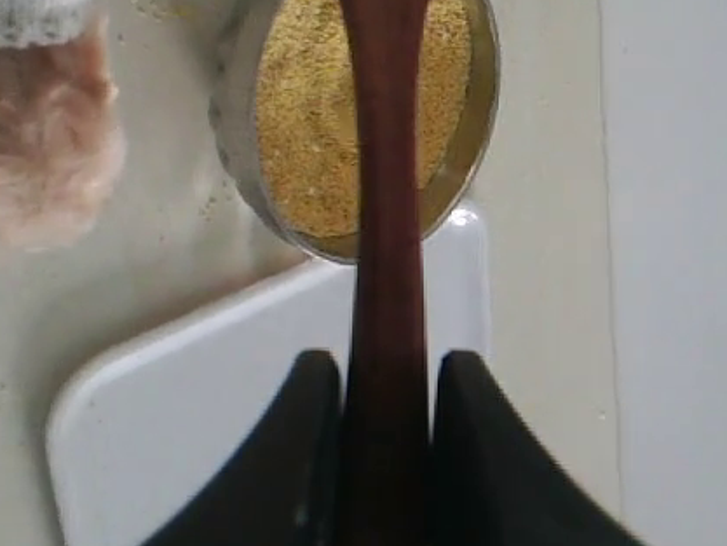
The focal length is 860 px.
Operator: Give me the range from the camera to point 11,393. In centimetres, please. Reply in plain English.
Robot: The z-distance from the camera to point 11,393 is 34.1 centimetres.
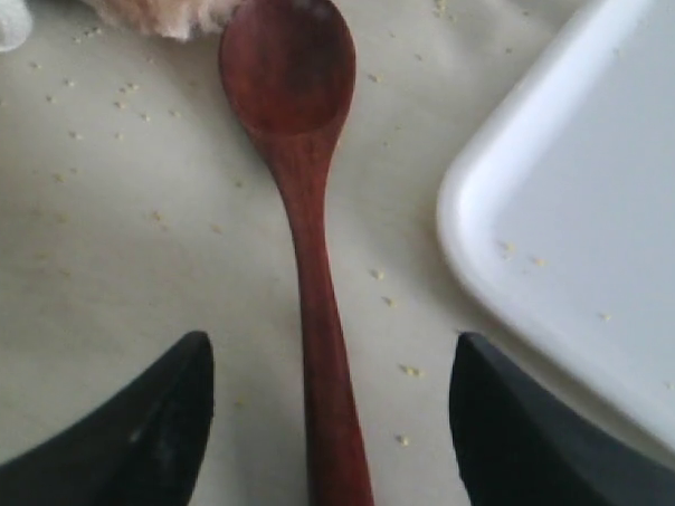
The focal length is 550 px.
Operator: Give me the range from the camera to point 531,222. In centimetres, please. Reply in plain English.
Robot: The z-distance from the camera to point 531,222 is 16.5 centimetres.
